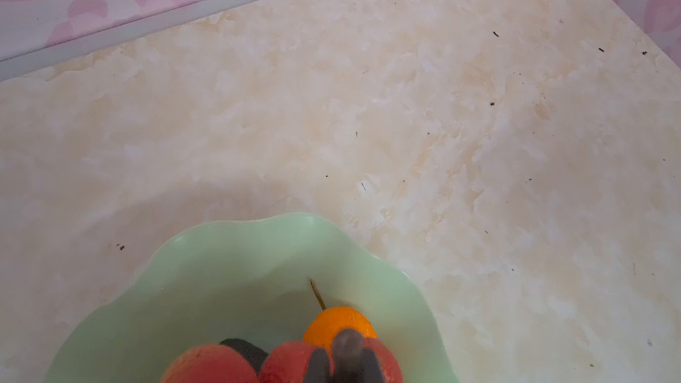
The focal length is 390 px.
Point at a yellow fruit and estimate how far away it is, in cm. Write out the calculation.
Pixel: (326, 319)
Edge pixels: (303, 337), (366, 318)
Span in pixels = √((366 - 303)² + (337 - 318)²) = 66 px
Physical span ≈ 4.0 cm
Distance = focal length · physical span / span in pixels = 390 · 4.0 / 66 = 23.6 cm
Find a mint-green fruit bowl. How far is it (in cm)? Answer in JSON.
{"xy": [222, 283], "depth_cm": 24.3}
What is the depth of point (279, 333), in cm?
26.7
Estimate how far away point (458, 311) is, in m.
0.30
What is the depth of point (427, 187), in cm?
34.6
